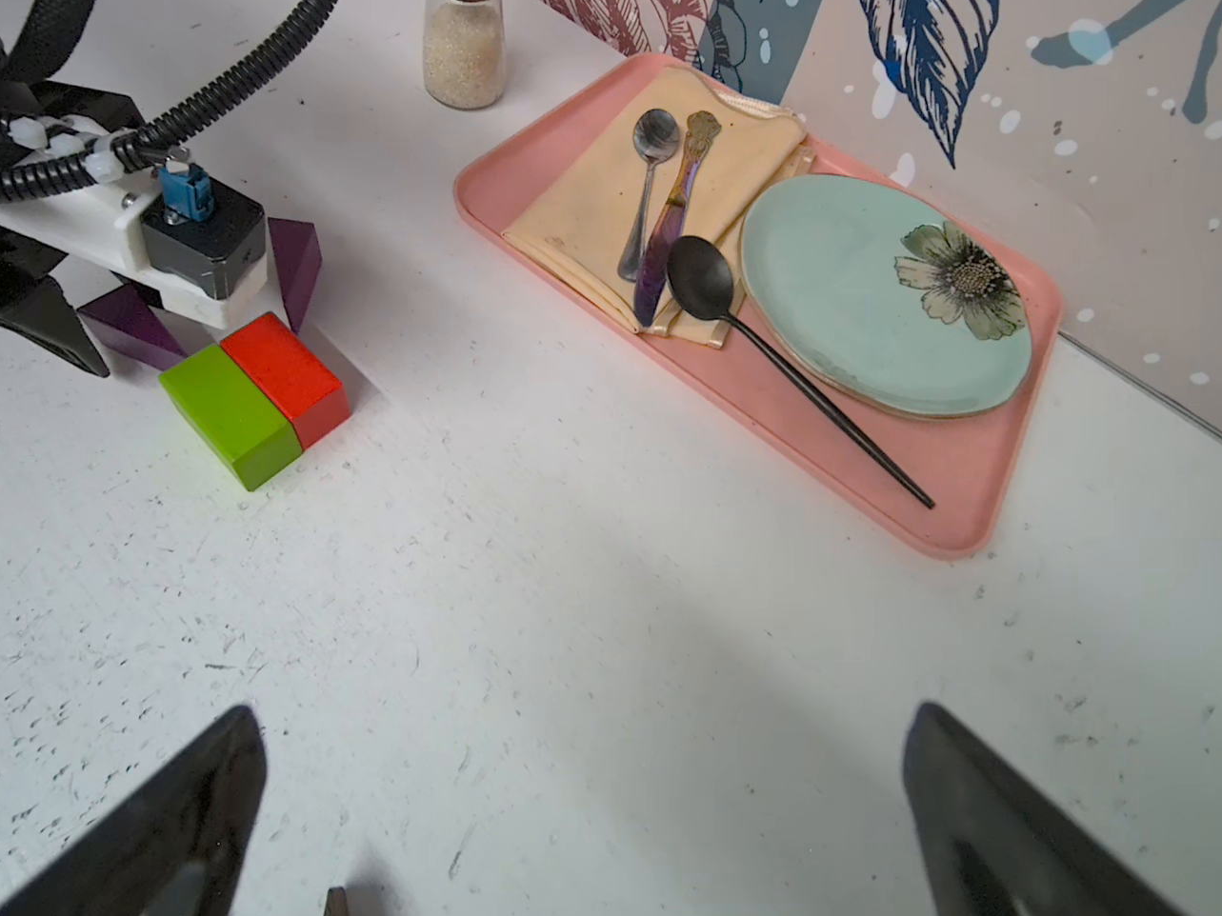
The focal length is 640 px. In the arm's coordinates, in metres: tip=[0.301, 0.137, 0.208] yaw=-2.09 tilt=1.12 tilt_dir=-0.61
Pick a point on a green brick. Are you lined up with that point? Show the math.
Green brick: pixel (250, 435)
Where the gripper would land if lowered straight down: (495, 835)
Error right in the picture: about -0.126 m
Error up in the picture: about 0.139 m
Picture right, in the arm's axes = (cos(yaw), sin(yaw)) = (cos(-2.09), sin(-2.09)) = (-0.496, -0.868)
Picture up, in the arm's axes = (-sin(yaw), cos(yaw)) = (0.868, -0.496)
Move = error right * picture right + error up * picture up = -0.126 * (-0.496, -0.868) + 0.139 * (0.868, -0.496) = (0.183, 0.040) m
Target = tip + move = (0.301, 0.137) + (0.183, 0.040) = (0.484, 0.177) m
Length of the move = sqrt(0.183^2 + 0.040^2) = 0.187 m
Lined up (within 0.02 m)? 0.187 >= 0.02, so no
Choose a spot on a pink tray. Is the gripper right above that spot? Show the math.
Pink tray: pixel (955, 455)
Where the gripper would land if lowered straight down: (495, 835)
Error right in the picture: about 0.256 m
Error up in the picture: about 0.179 m
Picture right, in the arm's axes = (cos(yaw), sin(yaw)) = (cos(-2.09), sin(-2.09)) = (-0.496, -0.868)
Picture up, in the arm's axes = (-sin(yaw), cos(yaw)) = (0.868, -0.496)
Move = error right * picture right + error up * picture up = 0.256 * (-0.496, -0.868) + 0.179 * (0.868, -0.496) = (0.028, -0.311) m
Target = tip + move = (0.301, 0.137) + (0.028, -0.311) = (0.329, -0.174) m
Length of the move = sqrt(0.028^2 + (-0.311)^2) = 0.312 m
Lined up (within 0.02 m)? 0.312 >= 0.02, so no
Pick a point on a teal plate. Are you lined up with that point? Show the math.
Teal plate: pixel (860, 268)
Where the gripper would land if lowered straight down: (495, 835)
Error right in the picture: about 0.225 m
Error up in the picture: about 0.310 m
Picture right, in the arm's axes = (cos(yaw), sin(yaw)) = (cos(-2.09), sin(-2.09)) = (-0.496, -0.868)
Picture up, in the arm's axes = (-sin(yaw), cos(yaw)) = (0.868, -0.496)
Move = error right * picture right + error up * picture up = 0.225 * (-0.496, -0.868) + 0.310 * (0.868, -0.496) = (0.157, -0.349) m
Target = tip + move = (0.301, 0.137) + (0.157, -0.349) = (0.458, -0.212) m
Length of the move = sqrt(0.157^2 + (-0.349)^2) = 0.383 m
Lined up (within 0.02 m)? 0.383 >= 0.02, so no
